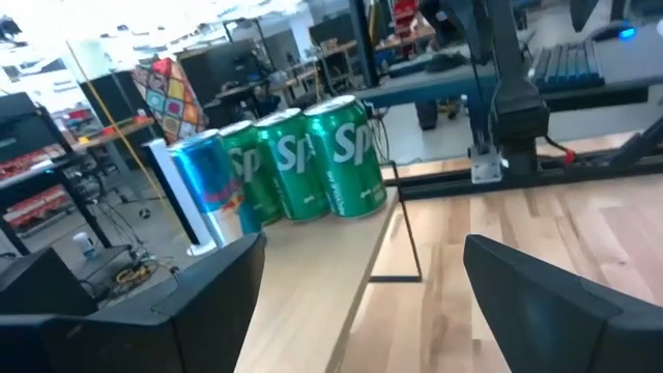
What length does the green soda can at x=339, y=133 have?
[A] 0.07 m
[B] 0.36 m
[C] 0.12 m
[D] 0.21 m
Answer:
C
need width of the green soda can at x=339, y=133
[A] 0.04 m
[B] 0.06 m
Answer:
B
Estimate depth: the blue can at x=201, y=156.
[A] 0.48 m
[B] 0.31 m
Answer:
B
